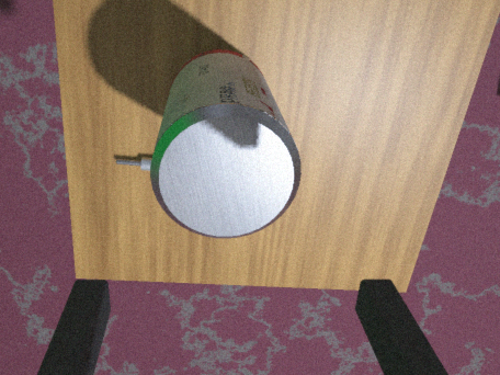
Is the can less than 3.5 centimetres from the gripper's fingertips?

no

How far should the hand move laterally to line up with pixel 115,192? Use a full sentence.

The side offset from the fingertips to pixel 115,192 works out to 7.5 centimetres left.

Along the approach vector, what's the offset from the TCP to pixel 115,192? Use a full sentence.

Looking down the gripper's axis, the fingertips are behind pixel 115,192 by 19.4 centimetres.

